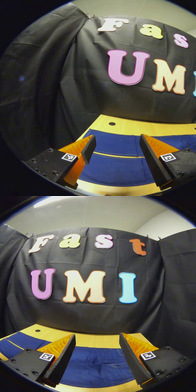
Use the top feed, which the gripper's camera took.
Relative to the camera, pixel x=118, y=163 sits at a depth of 242 mm.
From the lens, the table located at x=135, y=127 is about 557 mm away.
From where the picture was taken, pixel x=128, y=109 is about 660 mm away.
